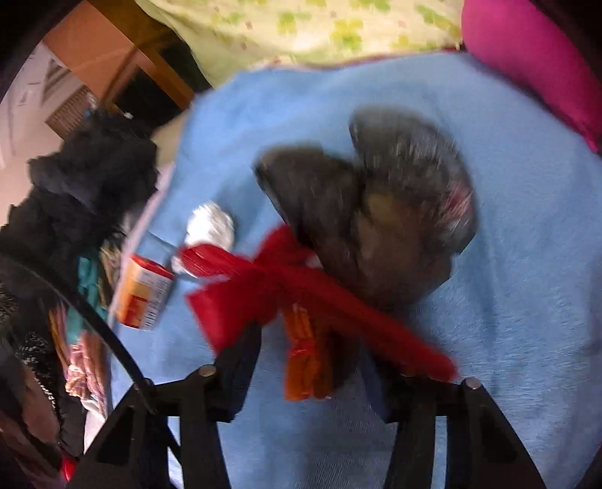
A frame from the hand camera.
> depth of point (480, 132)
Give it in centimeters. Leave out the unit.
13.8
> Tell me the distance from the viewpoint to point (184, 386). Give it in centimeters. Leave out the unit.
6.6
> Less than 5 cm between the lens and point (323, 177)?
No
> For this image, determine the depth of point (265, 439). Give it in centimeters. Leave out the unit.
12.3
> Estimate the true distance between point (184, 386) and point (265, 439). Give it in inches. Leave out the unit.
3.8
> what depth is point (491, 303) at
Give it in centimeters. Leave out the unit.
9.5
